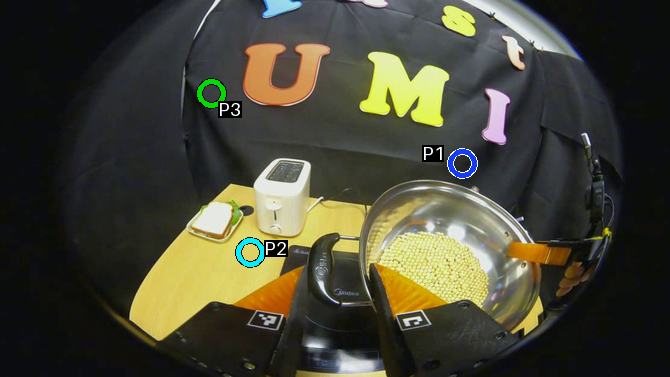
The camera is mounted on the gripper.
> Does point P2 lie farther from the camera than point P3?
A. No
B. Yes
A
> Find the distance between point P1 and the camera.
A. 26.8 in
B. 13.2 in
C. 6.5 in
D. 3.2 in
A
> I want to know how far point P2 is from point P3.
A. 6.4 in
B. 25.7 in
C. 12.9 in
B
